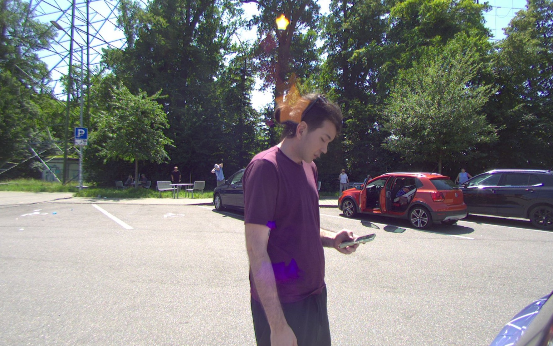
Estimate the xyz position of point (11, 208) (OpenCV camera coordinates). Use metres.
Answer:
(-10.20, 1.30, 11.63)

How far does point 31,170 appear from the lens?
45.5 meters

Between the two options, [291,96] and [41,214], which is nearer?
[291,96]

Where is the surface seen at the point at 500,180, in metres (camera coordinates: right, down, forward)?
(6.69, 0.19, 9.45)

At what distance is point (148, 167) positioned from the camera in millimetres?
29221

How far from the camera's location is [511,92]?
21582mm

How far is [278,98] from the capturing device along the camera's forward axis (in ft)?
4.71

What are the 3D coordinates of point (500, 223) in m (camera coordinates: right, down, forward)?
(6.53, 1.41, 9.25)

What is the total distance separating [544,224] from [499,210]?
106 cm

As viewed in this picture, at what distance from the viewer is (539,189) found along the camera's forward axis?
874 centimetres

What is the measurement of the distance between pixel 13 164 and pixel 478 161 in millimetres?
54511

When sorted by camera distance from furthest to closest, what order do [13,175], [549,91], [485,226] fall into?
1. [13,175]
2. [549,91]
3. [485,226]

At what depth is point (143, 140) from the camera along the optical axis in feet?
58.7

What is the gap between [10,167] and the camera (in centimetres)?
4191

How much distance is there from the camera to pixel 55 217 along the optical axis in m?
9.53

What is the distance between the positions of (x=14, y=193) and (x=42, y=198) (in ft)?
13.2

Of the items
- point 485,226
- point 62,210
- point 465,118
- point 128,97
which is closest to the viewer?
point 485,226

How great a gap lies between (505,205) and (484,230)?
193 cm

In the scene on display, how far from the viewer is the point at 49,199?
1494cm

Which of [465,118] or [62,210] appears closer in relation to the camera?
[62,210]

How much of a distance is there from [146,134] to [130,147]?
3.92ft

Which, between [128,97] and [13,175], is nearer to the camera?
[128,97]

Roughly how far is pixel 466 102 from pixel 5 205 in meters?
21.5
